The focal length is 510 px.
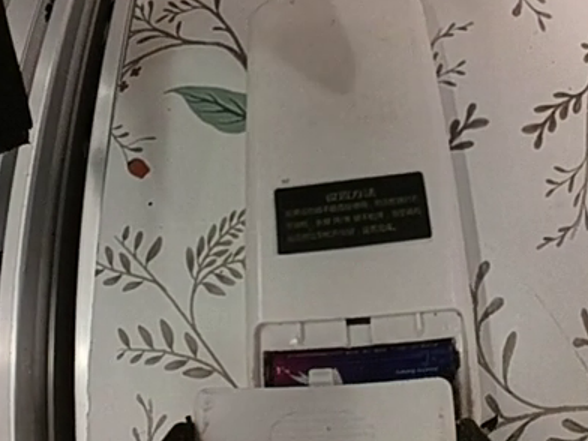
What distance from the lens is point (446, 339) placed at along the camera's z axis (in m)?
0.112

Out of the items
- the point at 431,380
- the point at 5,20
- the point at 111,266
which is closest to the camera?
the point at 431,380

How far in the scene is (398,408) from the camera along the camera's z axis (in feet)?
0.287

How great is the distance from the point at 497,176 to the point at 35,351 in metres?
0.152

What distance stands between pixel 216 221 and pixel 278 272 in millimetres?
34

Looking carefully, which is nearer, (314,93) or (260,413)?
(260,413)

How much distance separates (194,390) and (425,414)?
7.0cm

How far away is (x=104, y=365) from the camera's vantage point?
0.140m

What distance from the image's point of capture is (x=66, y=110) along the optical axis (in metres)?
0.176

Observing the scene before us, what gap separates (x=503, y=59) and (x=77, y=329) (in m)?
0.161

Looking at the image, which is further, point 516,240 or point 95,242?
point 95,242

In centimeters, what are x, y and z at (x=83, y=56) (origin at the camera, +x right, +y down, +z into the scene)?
(-8.4, -6.3, 18.3)

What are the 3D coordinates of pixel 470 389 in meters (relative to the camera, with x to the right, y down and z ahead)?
(0.042, 0.041, 0.114)

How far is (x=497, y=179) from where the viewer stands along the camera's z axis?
136 millimetres

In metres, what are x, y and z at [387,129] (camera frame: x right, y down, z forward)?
(0.024, -0.023, 0.128)

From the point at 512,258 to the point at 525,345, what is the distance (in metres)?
0.024

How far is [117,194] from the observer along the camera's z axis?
15.6 cm

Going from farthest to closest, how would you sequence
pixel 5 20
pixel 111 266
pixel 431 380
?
pixel 111 266, pixel 5 20, pixel 431 380

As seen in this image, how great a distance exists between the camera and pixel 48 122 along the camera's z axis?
173 millimetres

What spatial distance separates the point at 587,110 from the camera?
0.451 ft

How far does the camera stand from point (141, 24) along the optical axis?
0.178m
